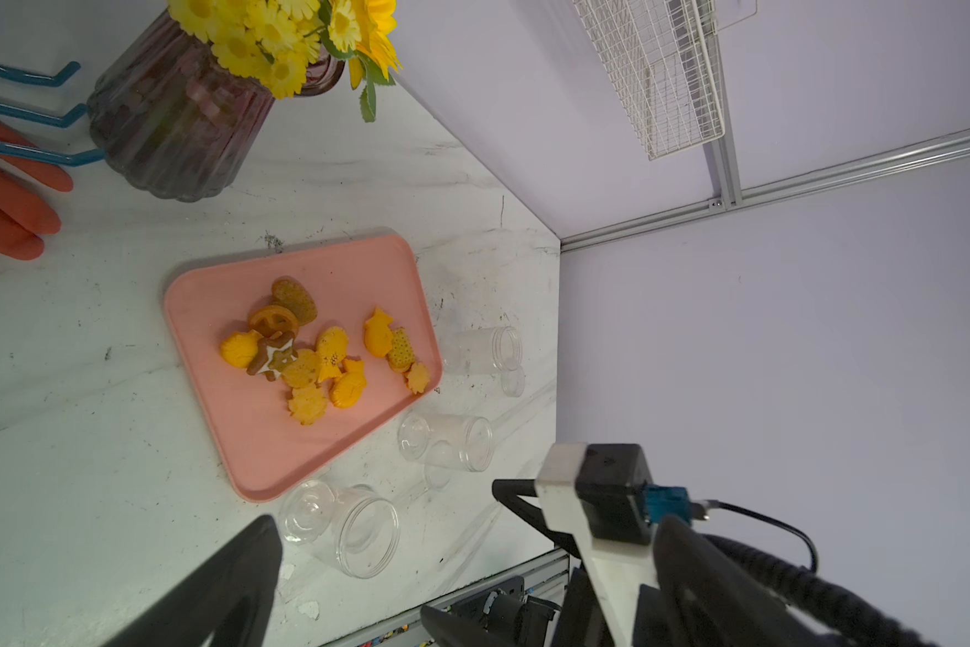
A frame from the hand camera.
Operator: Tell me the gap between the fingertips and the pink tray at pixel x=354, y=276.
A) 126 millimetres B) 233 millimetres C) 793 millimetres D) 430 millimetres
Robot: D
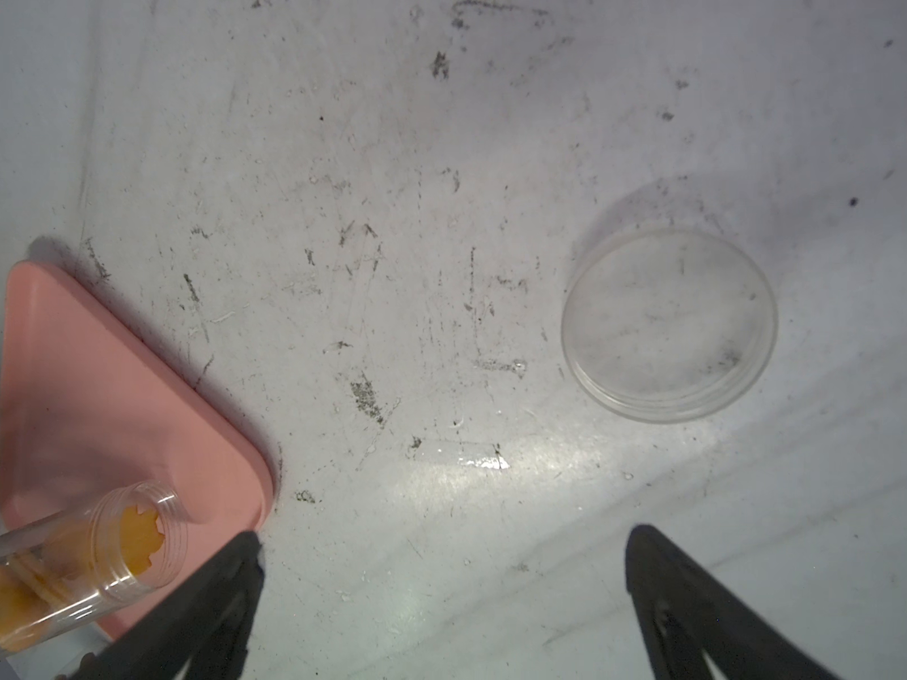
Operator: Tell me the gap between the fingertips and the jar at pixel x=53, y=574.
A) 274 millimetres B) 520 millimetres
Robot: A
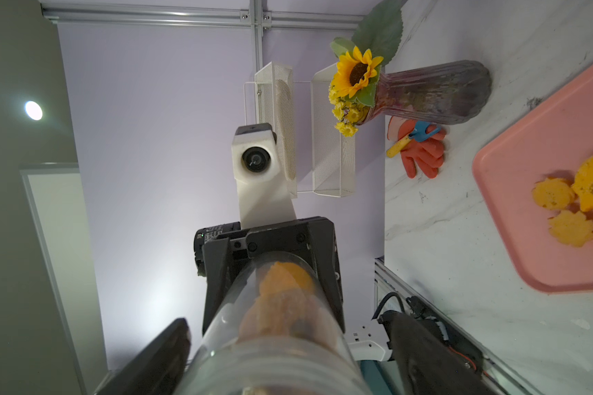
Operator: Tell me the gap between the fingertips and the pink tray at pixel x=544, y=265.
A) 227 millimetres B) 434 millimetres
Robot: B
